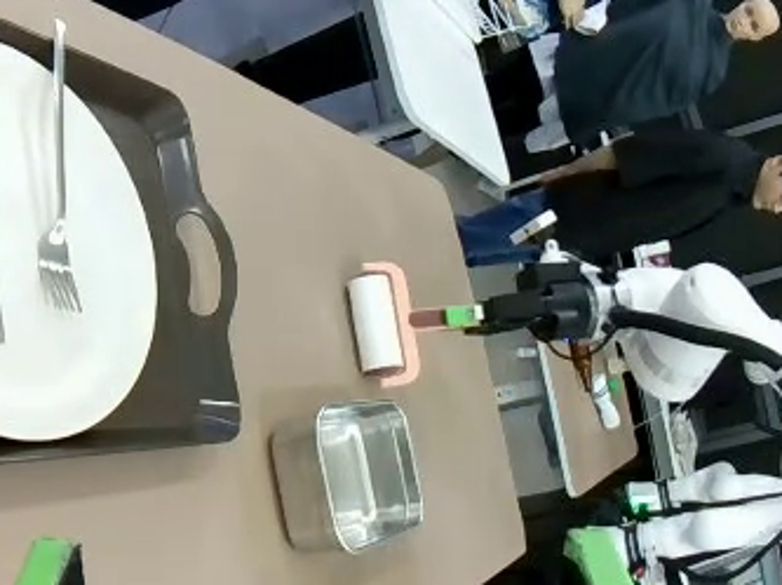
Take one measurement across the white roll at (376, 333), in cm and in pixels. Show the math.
Physical size ≈ 9.8 cm
Opposite edges: (367, 276), (383, 369)
Size in pixels = √((383 − 367)² + (369 − 276)²) = 94 px
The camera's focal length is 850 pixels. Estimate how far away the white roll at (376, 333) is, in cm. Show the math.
Depth = focal length × physical size ÷ size in pixels = 850 × 9.8 ÷ 94 = 88.6 cm
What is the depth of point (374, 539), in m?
0.717
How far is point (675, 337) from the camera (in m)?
0.886
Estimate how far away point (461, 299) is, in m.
1.255
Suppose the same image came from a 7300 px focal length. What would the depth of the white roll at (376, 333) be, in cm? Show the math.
Depth = focal length × physical size ÷ size in pixels = 7300 × 9.8 ÷ 94 = 761.1 cm
